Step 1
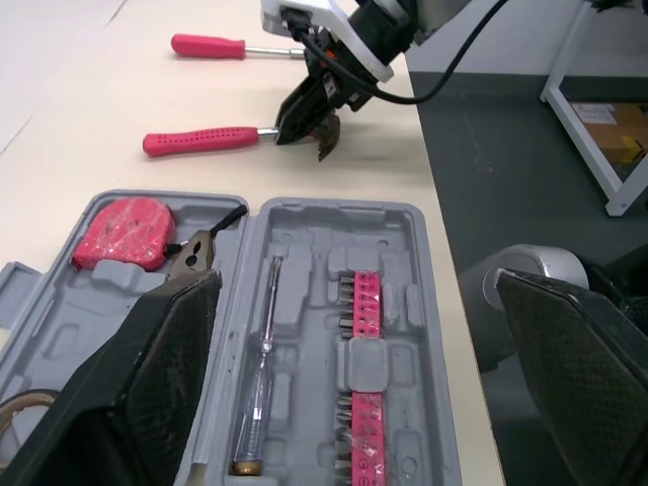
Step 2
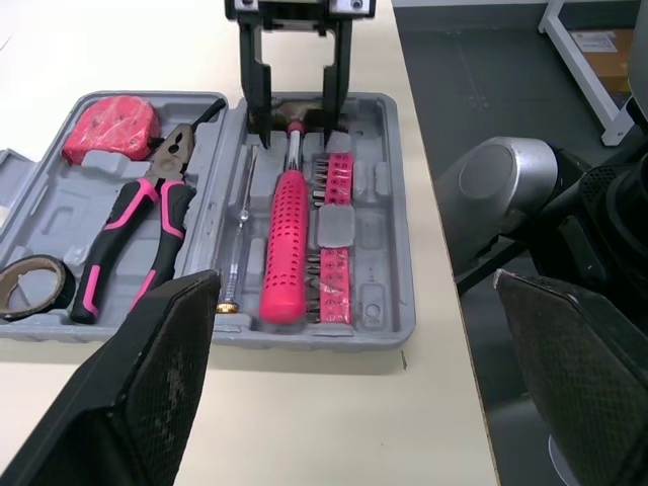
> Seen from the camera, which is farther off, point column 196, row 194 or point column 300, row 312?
Point column 196, row 194
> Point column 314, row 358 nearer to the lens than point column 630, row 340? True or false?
False
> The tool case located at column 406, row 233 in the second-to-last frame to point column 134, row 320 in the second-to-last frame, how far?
Roughly 23.6 cm
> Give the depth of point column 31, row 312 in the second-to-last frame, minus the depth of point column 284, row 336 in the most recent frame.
3.6 cm
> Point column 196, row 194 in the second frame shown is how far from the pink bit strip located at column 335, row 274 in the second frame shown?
Roughly 10.5 cm
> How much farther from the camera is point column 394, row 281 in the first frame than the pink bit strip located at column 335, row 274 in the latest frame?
3.5 cm
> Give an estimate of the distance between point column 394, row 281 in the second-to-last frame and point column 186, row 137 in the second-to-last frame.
Roughly 22.0 cm
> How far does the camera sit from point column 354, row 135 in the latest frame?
Roughly 29.1 cm
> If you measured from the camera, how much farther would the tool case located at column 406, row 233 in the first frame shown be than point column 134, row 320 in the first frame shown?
Roughly 21.8 cm
